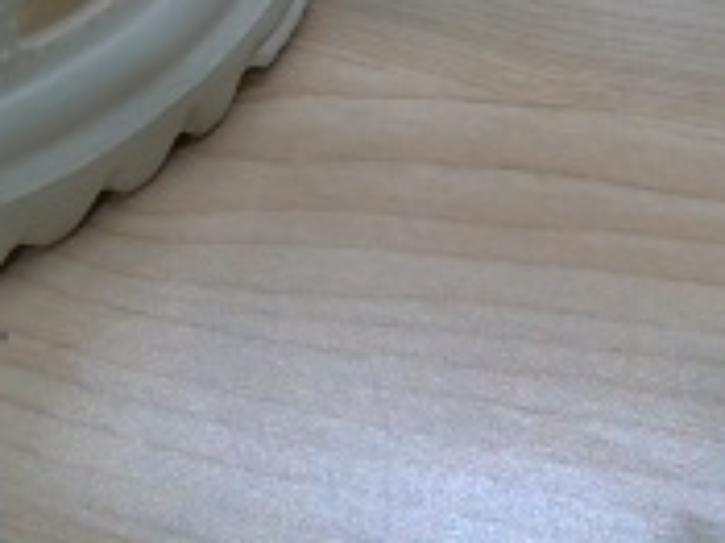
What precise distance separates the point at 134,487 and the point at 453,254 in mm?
57

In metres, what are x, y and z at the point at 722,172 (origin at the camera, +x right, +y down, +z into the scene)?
(0.055, -0.015, 0.143)

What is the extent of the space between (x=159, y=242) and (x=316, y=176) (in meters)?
0.027

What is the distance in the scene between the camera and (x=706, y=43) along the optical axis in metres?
0.157

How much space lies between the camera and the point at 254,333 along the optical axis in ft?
0.429

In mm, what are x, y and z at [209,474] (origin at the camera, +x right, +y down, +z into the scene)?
(-21, 28, 119)

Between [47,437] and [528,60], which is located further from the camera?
[528,60]

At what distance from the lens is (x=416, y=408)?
0.406 feet

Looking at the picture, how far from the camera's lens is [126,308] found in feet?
0.439

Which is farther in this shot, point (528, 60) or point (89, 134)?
point (528, 60)

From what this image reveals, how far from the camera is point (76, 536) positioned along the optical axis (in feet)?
0.379

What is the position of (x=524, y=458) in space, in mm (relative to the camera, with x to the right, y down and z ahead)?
(21, 25, 120)

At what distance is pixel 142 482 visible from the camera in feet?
0.391

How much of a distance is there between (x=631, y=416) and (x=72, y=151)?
8.6 centimetres

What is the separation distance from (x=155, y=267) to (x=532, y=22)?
0.078 meters

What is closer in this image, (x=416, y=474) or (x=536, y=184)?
(x=416, y=474)

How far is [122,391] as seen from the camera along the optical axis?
12.7 centimetres

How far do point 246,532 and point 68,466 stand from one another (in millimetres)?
27

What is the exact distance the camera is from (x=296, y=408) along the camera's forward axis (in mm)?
124

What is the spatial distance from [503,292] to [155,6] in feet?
0.212

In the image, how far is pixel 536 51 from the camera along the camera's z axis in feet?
0.518
